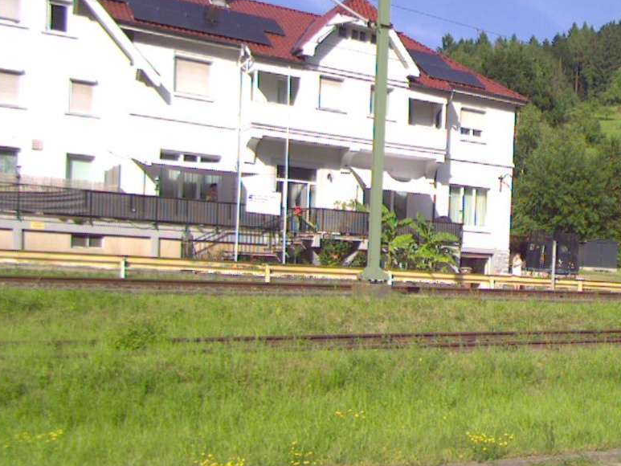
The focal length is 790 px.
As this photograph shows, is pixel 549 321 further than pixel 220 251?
No

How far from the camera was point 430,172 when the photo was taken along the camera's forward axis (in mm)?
37081

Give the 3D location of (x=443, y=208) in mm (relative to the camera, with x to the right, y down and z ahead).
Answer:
(6304, -1154, 37334)

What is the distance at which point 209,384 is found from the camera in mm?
8862

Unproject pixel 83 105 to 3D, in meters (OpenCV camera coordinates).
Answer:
(-8.13, -4.43, 32.15)

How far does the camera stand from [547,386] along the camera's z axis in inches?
382

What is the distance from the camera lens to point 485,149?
38.2 metres

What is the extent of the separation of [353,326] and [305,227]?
69.0ft

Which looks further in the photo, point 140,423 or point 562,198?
point 562,198

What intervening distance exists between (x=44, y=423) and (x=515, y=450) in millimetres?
4160

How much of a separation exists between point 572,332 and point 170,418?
8.66 m

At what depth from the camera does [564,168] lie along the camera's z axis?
2160 inches

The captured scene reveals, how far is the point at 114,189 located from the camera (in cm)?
2927

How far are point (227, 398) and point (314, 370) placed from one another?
1.23m

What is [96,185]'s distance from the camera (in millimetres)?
29050

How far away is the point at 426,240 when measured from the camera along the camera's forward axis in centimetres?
3291

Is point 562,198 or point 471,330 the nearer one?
point 471,330

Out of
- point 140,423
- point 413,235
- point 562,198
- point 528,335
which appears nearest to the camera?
point 140,423

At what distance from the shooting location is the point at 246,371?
9.21 metres

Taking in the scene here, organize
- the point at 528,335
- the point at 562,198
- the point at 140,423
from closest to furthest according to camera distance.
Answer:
the point at 140,423 < the point at 528,335 < the point at 562,198

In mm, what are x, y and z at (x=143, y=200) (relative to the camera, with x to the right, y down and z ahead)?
(-5623, -1035, 29613)

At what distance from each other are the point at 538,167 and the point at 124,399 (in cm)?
4932

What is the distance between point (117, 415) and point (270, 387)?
1744 millimetres
